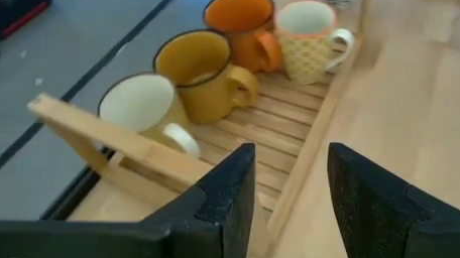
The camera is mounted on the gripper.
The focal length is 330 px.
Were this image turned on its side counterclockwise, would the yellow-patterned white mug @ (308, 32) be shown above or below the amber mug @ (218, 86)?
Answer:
above
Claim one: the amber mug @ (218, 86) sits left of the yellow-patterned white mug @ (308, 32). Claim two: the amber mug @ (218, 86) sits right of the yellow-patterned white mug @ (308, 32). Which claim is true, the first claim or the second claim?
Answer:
the first claim
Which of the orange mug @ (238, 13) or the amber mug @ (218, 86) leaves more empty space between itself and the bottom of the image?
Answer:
the orange mug
